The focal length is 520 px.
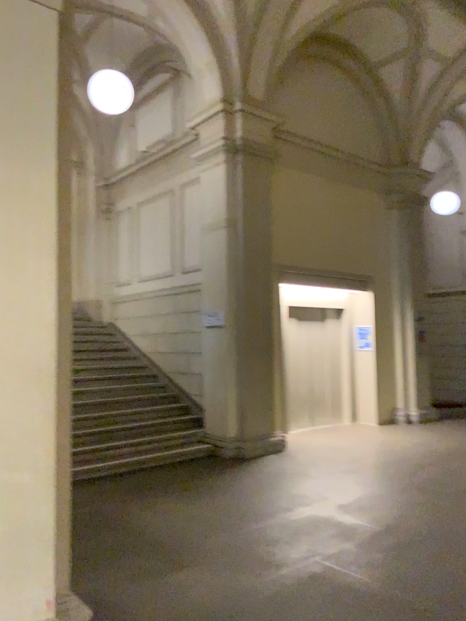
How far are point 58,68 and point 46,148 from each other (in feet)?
1.38

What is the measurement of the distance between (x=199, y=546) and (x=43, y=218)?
2626mm

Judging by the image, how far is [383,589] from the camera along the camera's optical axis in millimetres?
3098

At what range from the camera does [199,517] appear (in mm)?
4344

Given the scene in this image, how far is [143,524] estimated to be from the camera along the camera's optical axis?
419cm

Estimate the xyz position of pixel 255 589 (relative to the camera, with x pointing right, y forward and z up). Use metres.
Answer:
(0.13, 3.09, -1.69)

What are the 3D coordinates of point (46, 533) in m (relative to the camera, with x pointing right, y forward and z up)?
(-0.85, 2.32, -1.01)

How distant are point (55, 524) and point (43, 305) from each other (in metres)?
1.00

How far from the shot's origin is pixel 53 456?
2334 mm

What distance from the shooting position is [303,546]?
148 inches

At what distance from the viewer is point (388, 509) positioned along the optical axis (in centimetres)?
451

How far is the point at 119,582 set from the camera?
3203mm

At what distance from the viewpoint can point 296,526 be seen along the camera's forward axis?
4129mm

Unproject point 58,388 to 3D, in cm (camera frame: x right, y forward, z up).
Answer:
(-81, 237, -37)

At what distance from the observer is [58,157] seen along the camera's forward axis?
2.44m
